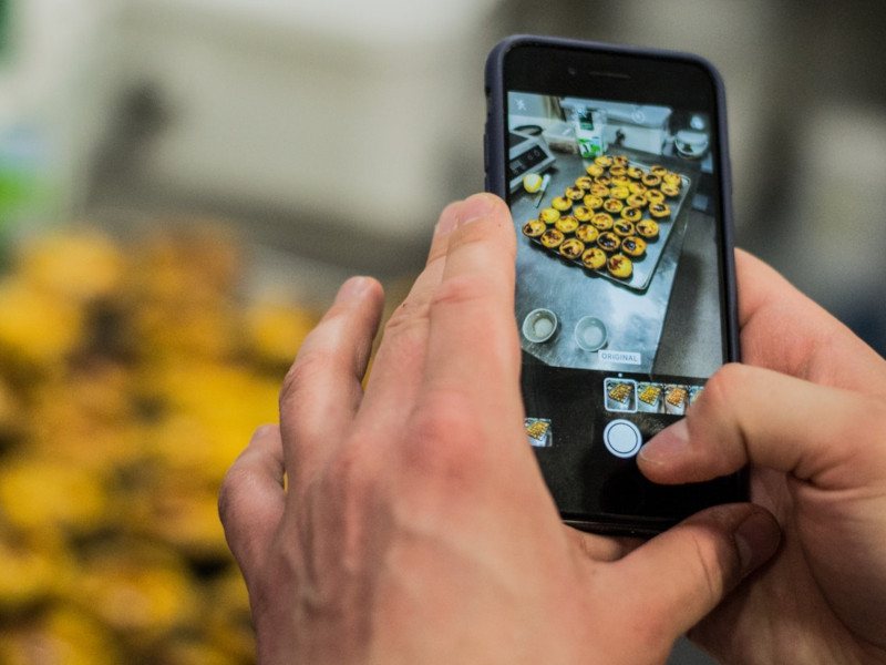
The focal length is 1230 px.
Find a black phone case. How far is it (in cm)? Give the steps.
Position in the image: (728, 262)
Endpoints: (573, 40), (679, 519)
Span in pixels = √((679 - 573)² + (519 - 40)²) = 491 px
True span ≈ 13.6 cm
Depth = focal length × true span / span in pixels = 1230 × 13.6 / 491 = 34.1 cm
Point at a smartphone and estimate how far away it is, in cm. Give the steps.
Position in the image: (614, 262)
Endpoints: (600, 44), (631, 532)
Span in pixels = √((631 - 600)² + (532 - 44)²) = 489 px
True span ≈ 13.7 cm
Depth = focal length × true span / span in pixels = 1230 × 13.7 / 489 = 34.5 cm
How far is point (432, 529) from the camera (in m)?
0.249
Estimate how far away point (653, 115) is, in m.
0.363
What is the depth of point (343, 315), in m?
0.330
